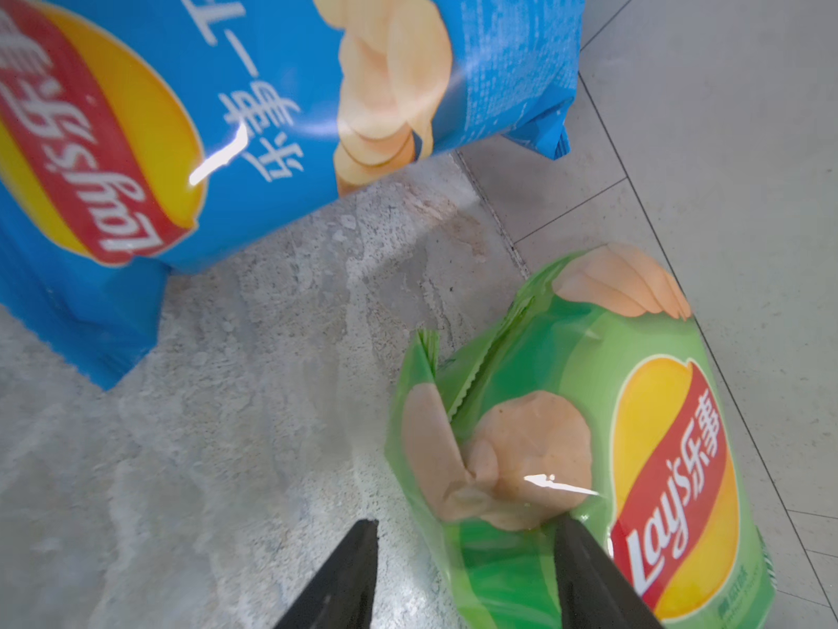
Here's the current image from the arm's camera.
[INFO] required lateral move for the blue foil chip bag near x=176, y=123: Left
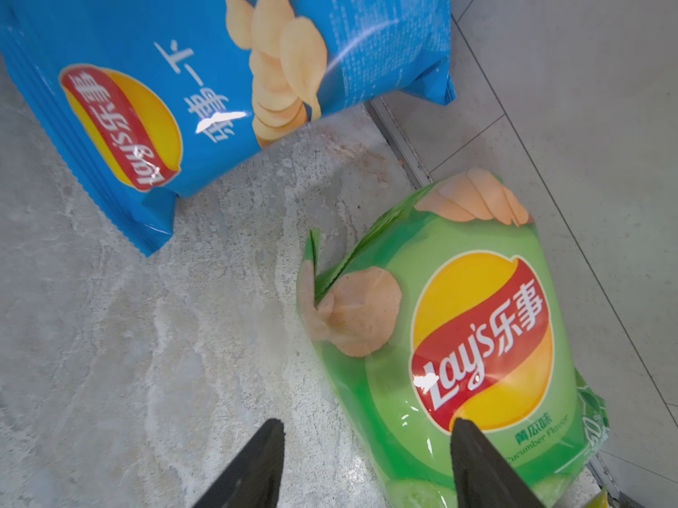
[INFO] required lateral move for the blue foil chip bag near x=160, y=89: Left
